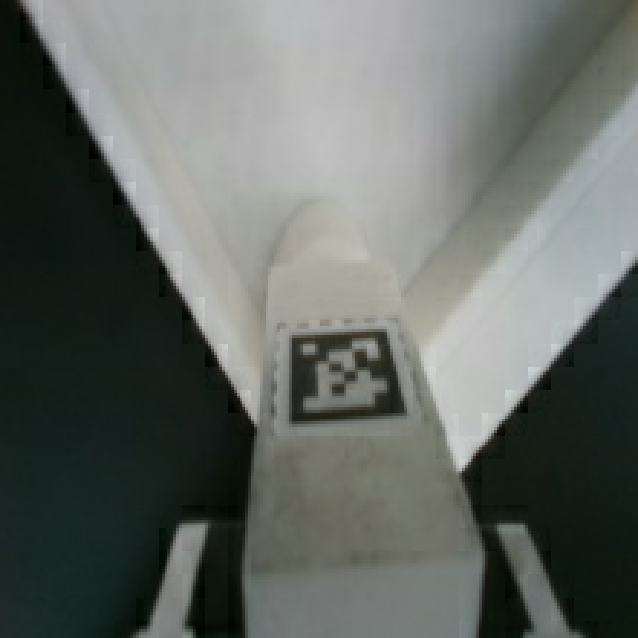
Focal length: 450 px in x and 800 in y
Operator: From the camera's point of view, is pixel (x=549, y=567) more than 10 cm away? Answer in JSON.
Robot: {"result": true}
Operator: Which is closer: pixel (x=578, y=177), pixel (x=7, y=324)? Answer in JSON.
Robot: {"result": "pixel (x=578, y=177)"}
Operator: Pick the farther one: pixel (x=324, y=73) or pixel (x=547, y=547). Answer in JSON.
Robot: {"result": "pixel (x=547, y=547)"}
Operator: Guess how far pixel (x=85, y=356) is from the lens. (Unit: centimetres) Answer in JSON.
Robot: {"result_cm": 15.3}
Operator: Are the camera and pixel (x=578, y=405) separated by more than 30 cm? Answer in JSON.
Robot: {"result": false}
